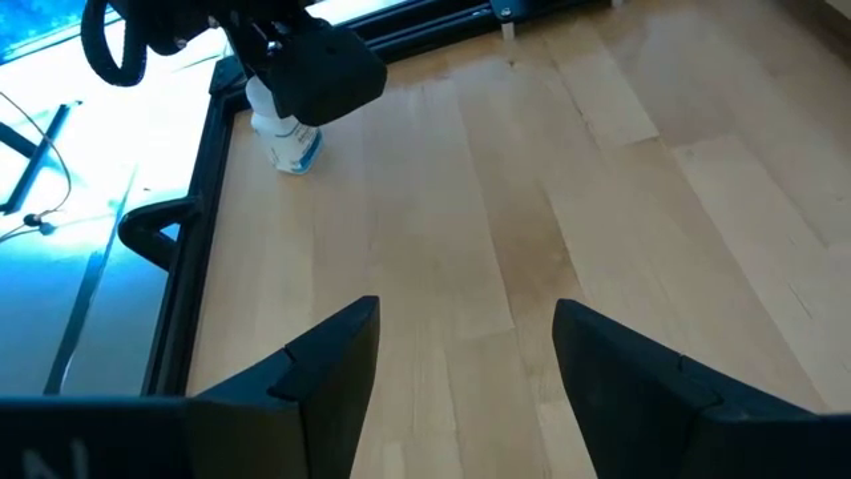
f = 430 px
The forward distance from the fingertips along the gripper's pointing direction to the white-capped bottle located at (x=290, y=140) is 0.277 m.
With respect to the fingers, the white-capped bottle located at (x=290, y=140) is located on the left.
